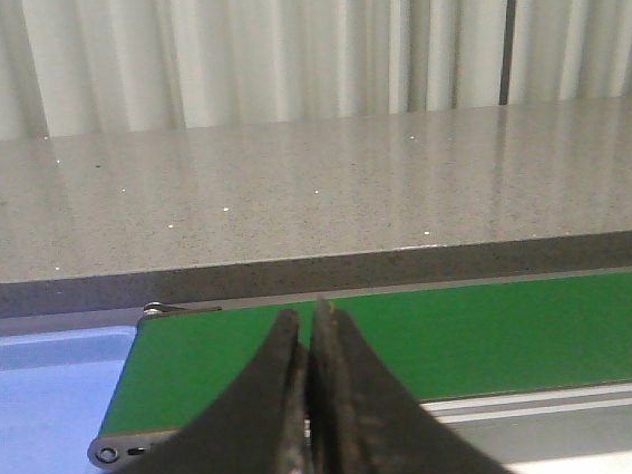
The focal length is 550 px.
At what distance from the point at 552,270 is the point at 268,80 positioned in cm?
73.1

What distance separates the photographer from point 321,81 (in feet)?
3.724

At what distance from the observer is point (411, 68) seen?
1.131 metres

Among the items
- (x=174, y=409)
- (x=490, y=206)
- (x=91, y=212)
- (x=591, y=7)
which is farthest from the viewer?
(x=591, y=7)

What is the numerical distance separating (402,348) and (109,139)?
33.58 inches

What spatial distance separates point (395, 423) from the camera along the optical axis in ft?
0.246

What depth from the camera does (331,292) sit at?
1.917ft

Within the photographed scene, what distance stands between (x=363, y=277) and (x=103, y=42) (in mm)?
782

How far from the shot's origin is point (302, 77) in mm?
1125

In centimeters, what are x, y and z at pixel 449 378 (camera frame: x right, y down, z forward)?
(10.2, 10.8, 42.1)

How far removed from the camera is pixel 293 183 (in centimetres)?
78.7

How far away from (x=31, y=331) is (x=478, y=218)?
50.4cm

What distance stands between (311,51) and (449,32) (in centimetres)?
28.2

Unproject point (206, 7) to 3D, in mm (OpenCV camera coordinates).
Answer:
(-209, -440, 1043)

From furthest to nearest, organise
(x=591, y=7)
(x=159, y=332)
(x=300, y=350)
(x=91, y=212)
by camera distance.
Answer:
(x=591, y=7) → (x=91, y=212) → (x=159, y=332) → (x=300, y=350)

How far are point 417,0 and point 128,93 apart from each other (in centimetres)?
60.3

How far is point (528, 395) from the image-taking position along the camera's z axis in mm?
404

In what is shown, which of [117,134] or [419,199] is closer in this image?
[419,199]

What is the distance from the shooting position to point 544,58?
3.761ft

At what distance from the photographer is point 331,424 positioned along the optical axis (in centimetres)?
9.0

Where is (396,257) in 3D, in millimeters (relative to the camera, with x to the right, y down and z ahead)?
(84, 21, 573)

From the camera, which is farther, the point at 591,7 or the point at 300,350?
the point at 591,7

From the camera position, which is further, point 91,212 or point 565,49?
point 565,49
